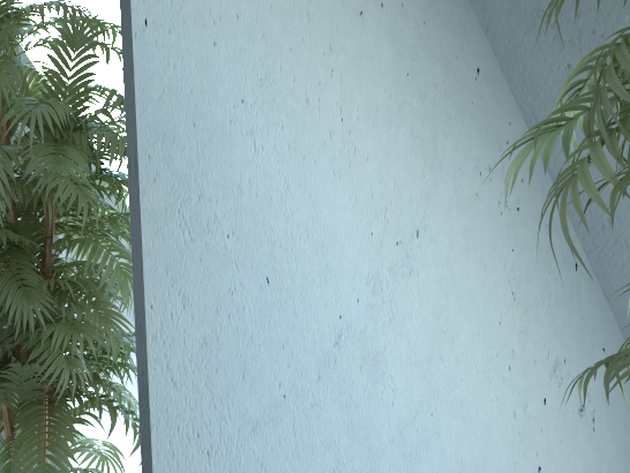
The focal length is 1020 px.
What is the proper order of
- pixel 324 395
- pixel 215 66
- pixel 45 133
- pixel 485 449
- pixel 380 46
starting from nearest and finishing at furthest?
pixel 45 133 → pixel 215 66 → pixel 324 395 → pixel 380 46 → pixel 485 449

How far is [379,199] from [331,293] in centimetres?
25

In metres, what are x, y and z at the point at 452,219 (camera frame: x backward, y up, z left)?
(-2.35, 0.04, -0.31)

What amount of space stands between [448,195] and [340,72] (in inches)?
16.6

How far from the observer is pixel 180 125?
180 centimetres

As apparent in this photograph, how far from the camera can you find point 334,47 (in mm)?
2090

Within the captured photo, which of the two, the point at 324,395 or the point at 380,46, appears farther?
the point at 380,46

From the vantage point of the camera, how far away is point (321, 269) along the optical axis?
2.04 metres

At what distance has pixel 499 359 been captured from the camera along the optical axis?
2461 mm

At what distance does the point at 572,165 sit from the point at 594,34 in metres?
1.16

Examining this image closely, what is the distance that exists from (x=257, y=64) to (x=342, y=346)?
589mm

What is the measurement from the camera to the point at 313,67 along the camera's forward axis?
6.71 ft

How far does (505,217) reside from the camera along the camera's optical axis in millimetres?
2503

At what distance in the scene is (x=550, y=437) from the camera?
103 inches

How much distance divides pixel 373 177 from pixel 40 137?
0.79m

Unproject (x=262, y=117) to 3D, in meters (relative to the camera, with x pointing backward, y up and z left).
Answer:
(-1.94, 0.23, 0.10)

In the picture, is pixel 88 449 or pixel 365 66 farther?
pixel 365 66

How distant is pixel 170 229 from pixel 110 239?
118 millimetres

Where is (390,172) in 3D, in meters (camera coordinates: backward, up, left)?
(-2.20, 0.14, -0.16)

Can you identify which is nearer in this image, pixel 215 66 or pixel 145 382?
pixel 145 382

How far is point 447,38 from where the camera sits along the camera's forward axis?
2363 millimetres

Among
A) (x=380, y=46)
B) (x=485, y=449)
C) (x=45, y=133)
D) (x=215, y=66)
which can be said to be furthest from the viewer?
(x=485, y=449)

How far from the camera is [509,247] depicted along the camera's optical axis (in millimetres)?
2510
